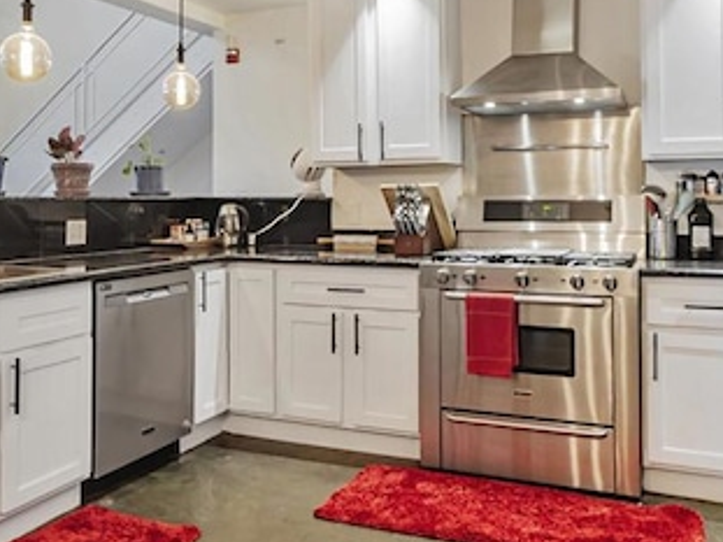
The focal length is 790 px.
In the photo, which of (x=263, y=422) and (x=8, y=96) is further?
(x=8, y=96)

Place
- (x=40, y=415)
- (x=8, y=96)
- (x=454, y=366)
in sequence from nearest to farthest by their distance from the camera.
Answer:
(x=40, y=415)
(x=454, y=366)
(x=8, y=96)

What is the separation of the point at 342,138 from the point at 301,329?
41.8 inches

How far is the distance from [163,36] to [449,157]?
174 inches

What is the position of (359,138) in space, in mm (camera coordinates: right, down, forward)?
(-15, -716, 4184)

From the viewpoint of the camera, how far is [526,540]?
2938mm

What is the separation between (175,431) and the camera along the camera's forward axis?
12.2ft

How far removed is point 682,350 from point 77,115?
6.64 metres

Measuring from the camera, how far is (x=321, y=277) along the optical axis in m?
3.88

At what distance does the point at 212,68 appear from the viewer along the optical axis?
6.41 m

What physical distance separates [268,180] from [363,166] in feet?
5.63

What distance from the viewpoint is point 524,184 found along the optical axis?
13.5ft

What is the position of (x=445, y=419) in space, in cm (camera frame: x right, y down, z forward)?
(37, 66, 363)

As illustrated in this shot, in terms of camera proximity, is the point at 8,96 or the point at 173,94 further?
the point at 8,96

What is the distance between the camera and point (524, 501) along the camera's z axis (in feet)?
10.8

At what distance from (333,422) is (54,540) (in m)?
1.43

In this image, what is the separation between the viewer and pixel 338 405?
12.8ft

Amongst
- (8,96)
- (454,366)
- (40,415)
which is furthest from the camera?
(8,96)

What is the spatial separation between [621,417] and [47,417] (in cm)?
227

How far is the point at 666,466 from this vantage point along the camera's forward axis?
3.34 meters

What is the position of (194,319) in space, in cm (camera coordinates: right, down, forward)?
(-81, 23, 382)

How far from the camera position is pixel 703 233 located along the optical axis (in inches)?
146
